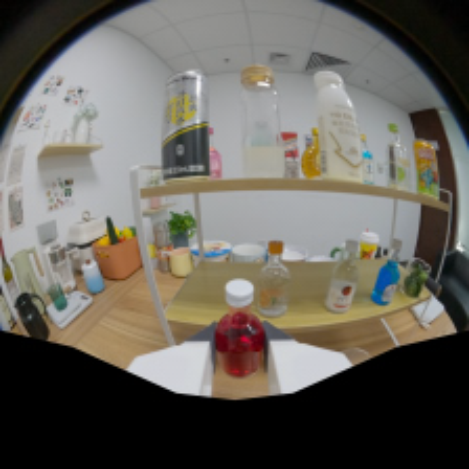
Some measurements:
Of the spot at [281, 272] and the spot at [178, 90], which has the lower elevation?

The spot at [281, 272].

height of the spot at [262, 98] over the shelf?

26.0 cm.

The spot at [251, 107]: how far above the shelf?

24.8 cm.

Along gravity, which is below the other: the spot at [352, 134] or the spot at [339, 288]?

The spot at [339, 288].

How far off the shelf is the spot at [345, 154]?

19.9 cm.

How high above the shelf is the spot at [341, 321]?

0.0 cm.

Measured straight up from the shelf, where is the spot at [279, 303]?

2.6 cm.

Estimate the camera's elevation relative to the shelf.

16.6 cm.

